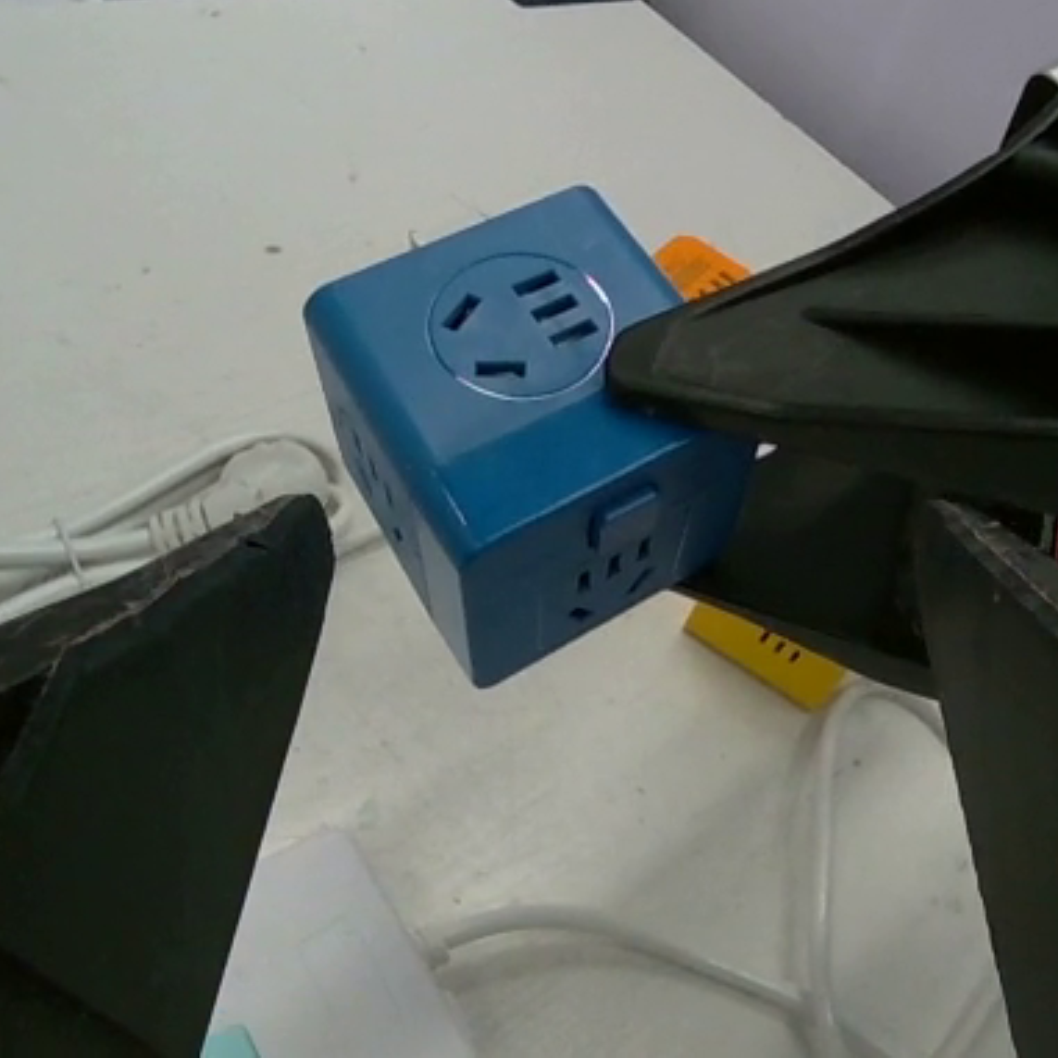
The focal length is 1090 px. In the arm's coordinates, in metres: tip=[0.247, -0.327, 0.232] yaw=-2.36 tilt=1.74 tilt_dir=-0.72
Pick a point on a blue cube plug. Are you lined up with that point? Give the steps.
Blue cube plug: at (540, 504)
Going straight down, the gripper lands at: (386, 1021)
Gap right in the image: about -0.009 m, after correcting for the viewing angle (in raw pixels, the point is right of the landing spot)
Gap up in the image: about 0.014 m
Image right, in the arm's axes = (cos(yaw), sin(yaw)) = (cos(-2.36), sin(-2.36)) = (-0.710, -0.704)
Image up, in the arm's axes = (-sin(yaw), cos(yaw)) = (0.704, -0.710)
Move = gap right * image right + gap up * image up = -0.009 * (-0.710, -0.704) + 0.014 * (0.704, -0.710) = (0.016, -0.004) m
Target = tip + move = (0.247, -0.327) + (0.016, -0.004) = (0.263, -0.331) m
Distance to move = sqrt(0.016^2 + (-0.004)^2) = 0.016 m
Lined up (within 0.02 m)? 0.016 < 0.02, so yes
